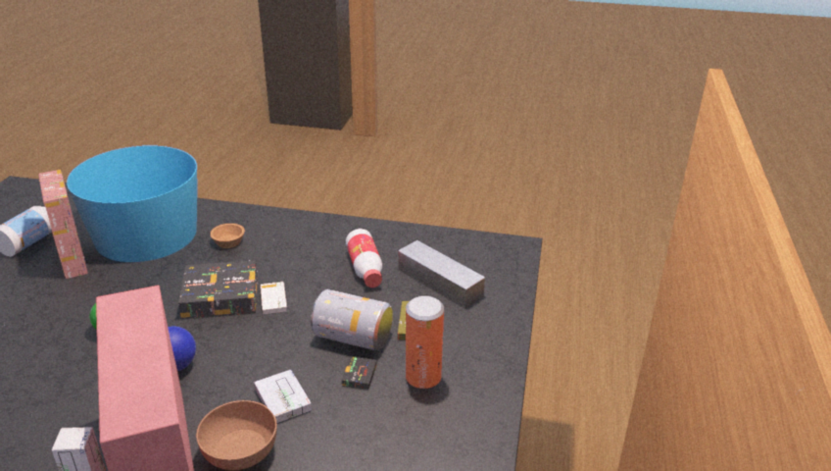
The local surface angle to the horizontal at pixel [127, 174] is 82°.
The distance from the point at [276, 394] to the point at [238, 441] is 0.09 m.
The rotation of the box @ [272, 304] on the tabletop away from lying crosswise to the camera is 77°.
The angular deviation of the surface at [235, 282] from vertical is 90°.
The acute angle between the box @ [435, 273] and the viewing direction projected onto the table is 46°.
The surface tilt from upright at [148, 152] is 6°.
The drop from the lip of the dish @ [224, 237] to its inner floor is 0.02 m.
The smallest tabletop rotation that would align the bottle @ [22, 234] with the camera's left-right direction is 66°.
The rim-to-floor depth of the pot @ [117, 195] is 0.13 m.
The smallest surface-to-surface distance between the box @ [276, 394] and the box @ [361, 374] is 0.06 m.
